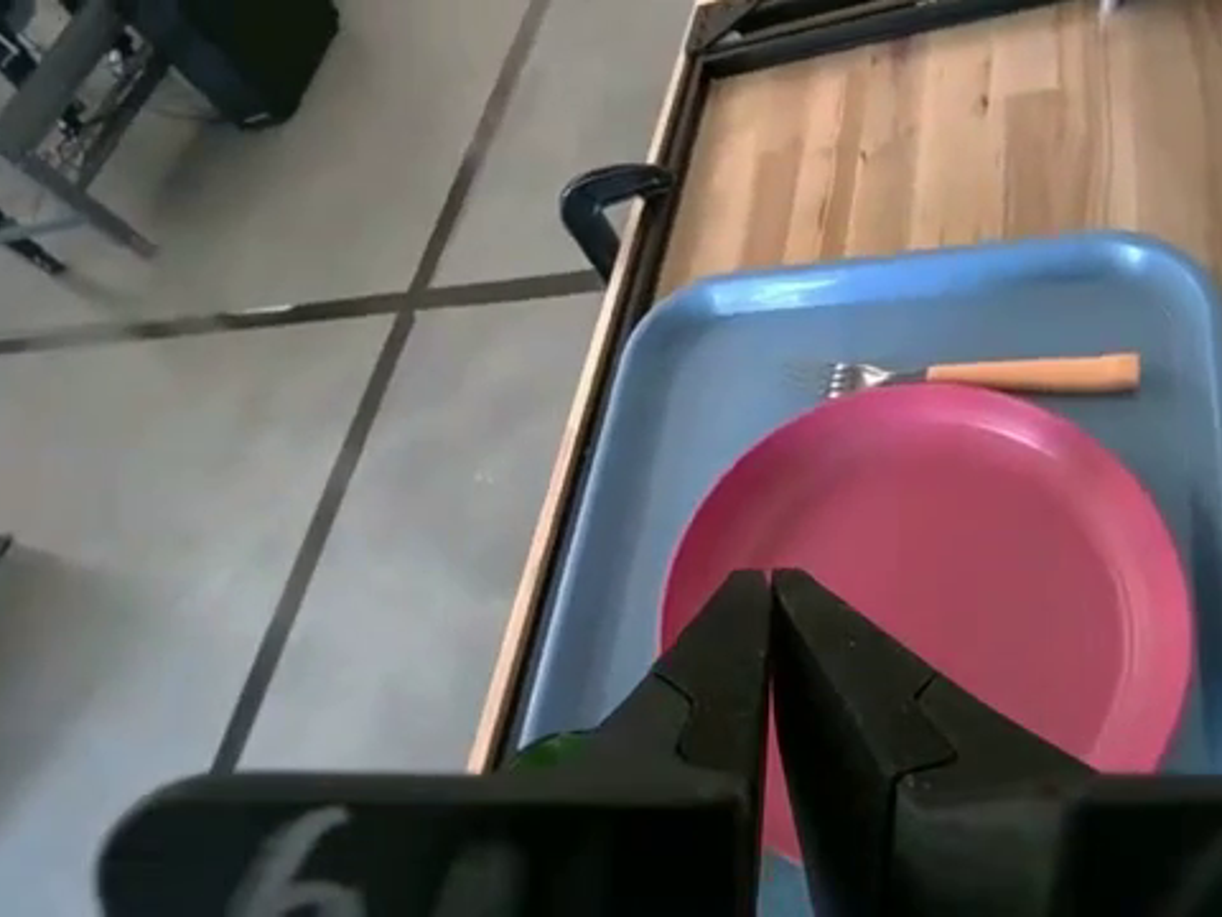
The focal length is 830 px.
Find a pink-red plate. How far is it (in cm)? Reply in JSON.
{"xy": [933, 495], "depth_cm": 44.8}
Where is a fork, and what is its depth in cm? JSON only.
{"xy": [1103, 373], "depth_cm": 43.6}
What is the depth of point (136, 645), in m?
1.989
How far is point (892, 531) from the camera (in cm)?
44.8
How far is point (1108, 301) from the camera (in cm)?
46.8
